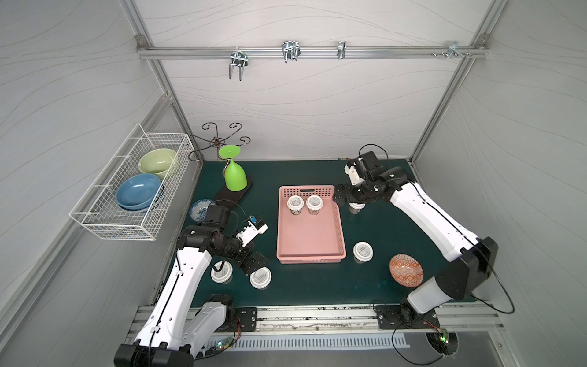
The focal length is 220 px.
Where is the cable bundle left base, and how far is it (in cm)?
(227, 341), 70.0 cm
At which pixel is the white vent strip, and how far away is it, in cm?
(275, 341), 71.3 cm
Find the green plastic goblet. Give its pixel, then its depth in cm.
(235, 178), 85.4 cm
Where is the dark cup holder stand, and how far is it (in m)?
(216, 142), 0.851 m
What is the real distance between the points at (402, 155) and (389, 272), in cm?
69.4
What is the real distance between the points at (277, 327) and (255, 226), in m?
0.368
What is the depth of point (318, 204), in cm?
97.0
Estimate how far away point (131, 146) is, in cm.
72.2
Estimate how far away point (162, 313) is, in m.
0.406
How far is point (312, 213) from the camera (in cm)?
100.2
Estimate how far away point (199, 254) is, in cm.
48.3
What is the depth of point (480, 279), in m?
0.467
